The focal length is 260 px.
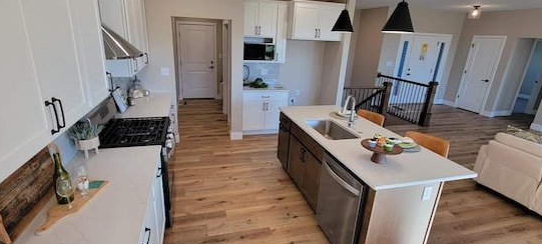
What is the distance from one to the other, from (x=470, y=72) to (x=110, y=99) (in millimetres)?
8807

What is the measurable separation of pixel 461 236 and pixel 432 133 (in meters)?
3.43

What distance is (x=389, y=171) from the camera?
1.95m

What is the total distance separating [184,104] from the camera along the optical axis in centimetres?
690

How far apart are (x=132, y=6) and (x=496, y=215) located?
4760mm

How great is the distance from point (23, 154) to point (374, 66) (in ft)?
23.9

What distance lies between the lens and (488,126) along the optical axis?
6381 millimetres

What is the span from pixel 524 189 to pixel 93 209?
4.22 metres

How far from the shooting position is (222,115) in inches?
240

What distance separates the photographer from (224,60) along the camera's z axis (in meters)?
5.33

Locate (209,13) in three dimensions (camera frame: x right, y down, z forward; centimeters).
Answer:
(-95, -167, 397)

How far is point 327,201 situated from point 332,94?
331 centimetres

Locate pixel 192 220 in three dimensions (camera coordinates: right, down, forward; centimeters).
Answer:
(-80, 101, 264)

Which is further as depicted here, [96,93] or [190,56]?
[190,56]

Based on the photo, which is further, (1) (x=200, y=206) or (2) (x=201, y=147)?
(2) (x=201, y=147)

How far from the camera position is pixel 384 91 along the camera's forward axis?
5791 millimetres

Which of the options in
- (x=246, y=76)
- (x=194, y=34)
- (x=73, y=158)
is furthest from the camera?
(x=194, y=34)

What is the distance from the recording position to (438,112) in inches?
291

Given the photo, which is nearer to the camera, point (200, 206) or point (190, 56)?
point (200, 206)

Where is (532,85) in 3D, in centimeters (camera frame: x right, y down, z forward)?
(828, -117, 876)

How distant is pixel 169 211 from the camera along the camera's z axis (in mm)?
2483

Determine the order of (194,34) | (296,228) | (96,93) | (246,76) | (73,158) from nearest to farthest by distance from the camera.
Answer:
(96,93) → (73,158) → (296,228) → (246,76) → (194,34)

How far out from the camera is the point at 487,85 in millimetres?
7169
